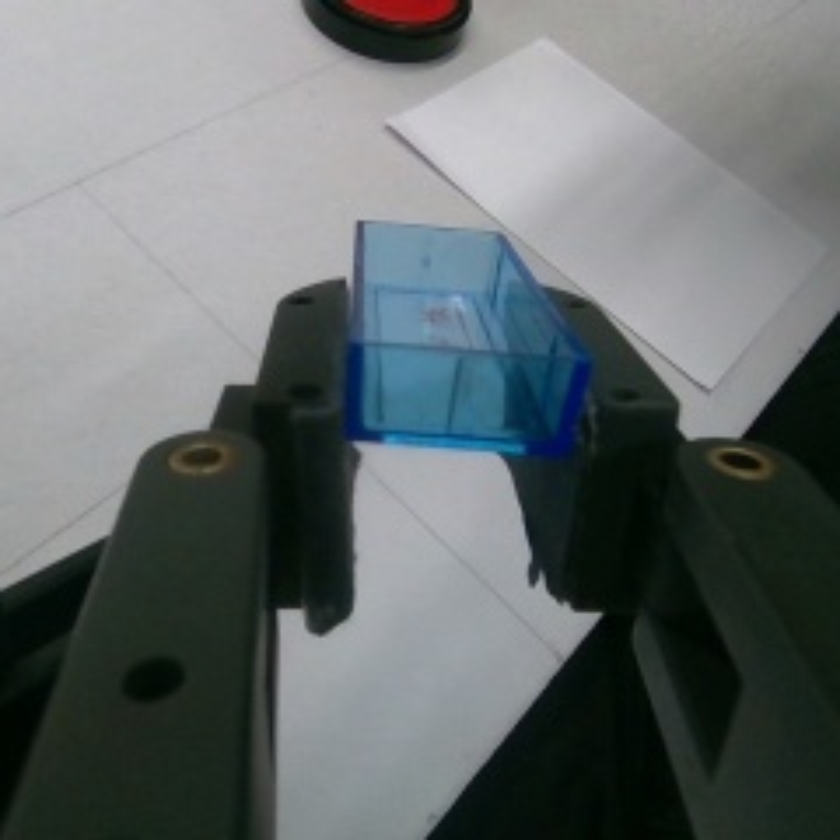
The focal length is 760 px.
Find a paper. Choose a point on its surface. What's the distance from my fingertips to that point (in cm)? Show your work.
Where the fingertips would meet: at (411, 387), depth ≈ 10.8 cm
Paper: at (670, 239), depth ≈ 27.9 cm
Forward = object depth − fingertip depth = 27.9 − 10.8 = 17.1 cm
Right of the fingertips ≈ 10.3 cm
Down from the fingertips ≈ -6.2 cm
Total distance = √(forward² + right² + down²) = √(17.1² + 10.3² + (-6.2)²) = 20.9 cm
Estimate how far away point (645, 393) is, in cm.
9.0
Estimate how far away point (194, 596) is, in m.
0.061
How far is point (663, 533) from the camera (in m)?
0.086
